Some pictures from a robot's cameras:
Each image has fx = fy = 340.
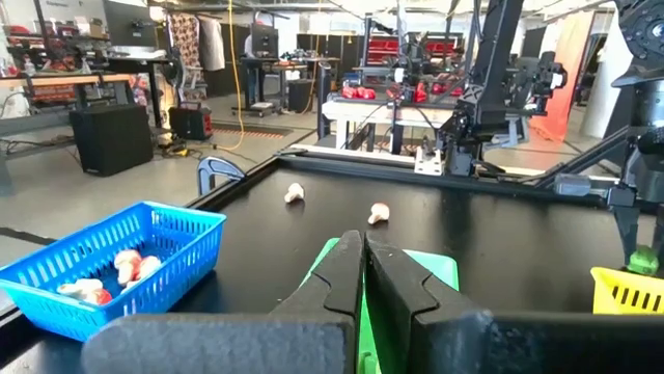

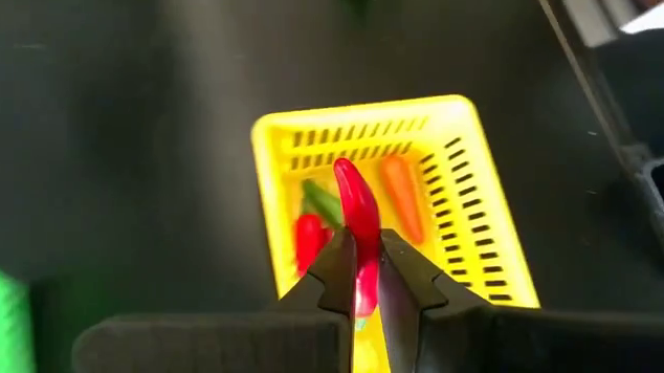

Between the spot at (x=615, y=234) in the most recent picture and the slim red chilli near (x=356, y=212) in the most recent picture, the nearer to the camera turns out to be the slim red chilli near (x=356, y=212) in the most recent picture.
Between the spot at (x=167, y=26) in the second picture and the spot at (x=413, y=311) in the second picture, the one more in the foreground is the spot at (x=413, y=311) in the second picture.
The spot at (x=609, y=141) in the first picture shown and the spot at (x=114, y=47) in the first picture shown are 416.2 centimetres apart.
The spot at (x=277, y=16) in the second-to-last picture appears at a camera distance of 441.7 centimetres.
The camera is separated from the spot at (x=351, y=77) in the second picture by 22.8 centimetres.
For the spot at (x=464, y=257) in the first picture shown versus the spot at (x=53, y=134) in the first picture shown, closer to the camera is the spot at (x=464, y=257) in the first picture shown.
